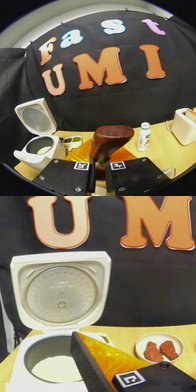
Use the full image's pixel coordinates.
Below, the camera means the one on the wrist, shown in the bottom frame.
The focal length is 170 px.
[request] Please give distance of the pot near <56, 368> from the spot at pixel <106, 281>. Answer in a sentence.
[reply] In the real scene, the pot near <56, 368> and the spot at pixel <106, 281> are separated by 0.313 m, point to point.
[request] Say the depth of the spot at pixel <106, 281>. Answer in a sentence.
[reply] Along the camera's viewing axis, the spot at pixel <106, 281> is 0.400 m out.
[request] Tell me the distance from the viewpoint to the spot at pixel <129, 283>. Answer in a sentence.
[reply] The spot at pixel <129, 283> lies at roughly 0.735 m from the camera.
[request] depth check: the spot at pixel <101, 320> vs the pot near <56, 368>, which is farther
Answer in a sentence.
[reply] As for the spot at pixel <101, 320> and the pot near <56, 368>, the farther away is the spot at pixel <101, 320>.
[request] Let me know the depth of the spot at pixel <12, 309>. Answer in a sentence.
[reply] The spot at pixel <12, 309> appears at a camera distance of 0.975 m.
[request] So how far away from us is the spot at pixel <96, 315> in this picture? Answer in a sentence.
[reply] Seen from the camera, the spot at pixel <96, 315> lies at a depth of 0.463 m.
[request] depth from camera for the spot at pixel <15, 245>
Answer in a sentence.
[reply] From where the picture was taken, the spot at pixel <15, 245> is about 0.779 m away.
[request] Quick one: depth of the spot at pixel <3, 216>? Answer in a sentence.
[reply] From where the picture was taken, the spot at pixel <3, 216> is about 0.697 m away.
